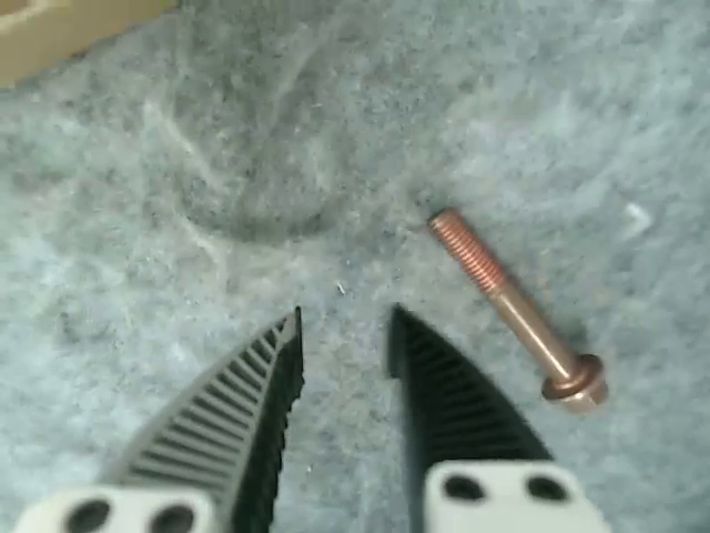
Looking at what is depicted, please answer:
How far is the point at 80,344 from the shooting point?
159 mm

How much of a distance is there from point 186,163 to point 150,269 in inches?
1.35

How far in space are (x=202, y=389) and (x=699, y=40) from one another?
162mm

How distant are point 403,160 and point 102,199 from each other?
91 mm

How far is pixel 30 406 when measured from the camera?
16.3 centimetres

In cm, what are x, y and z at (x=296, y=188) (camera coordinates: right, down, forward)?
(-1.7, -2.4, 15.1)

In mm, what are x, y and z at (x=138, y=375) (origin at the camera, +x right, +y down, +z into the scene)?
(-69, 34, 161)

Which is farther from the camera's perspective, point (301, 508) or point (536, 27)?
point (301, 508)

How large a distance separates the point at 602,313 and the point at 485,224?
0.154 feet

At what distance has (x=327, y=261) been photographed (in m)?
0.155

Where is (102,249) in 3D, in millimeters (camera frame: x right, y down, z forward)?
(-77, -6, 153)

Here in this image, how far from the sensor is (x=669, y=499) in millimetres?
169

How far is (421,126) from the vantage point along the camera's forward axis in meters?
0.147

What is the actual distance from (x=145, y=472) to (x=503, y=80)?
0.132 metres

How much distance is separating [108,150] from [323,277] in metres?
0.073

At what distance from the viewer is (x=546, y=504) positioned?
7.1 cm

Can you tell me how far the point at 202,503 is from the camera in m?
0.070

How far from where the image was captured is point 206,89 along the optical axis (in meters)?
0.145

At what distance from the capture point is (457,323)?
15.9cm
